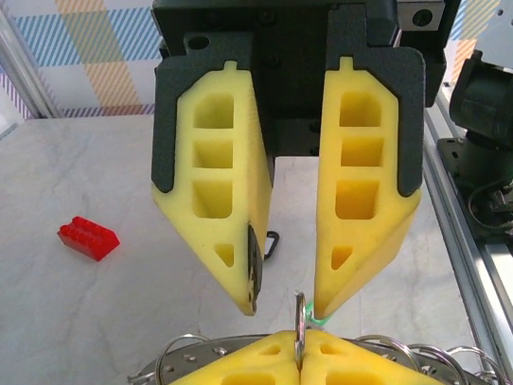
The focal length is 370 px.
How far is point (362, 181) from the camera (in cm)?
9.3
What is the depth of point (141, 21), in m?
0.657
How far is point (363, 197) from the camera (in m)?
0.097
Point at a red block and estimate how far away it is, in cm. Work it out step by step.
Pixel: (91, 239)
Edge pixels: (81, 251), (96, 223)
Size in the image = sqrt((96 - 81)^2 + (251 - 223)^2) = 32 px
Real size: about 3.5 cm
Depth = focal length * real size / size in the image = 370 * 3.5 / 32 = 40.5 cm
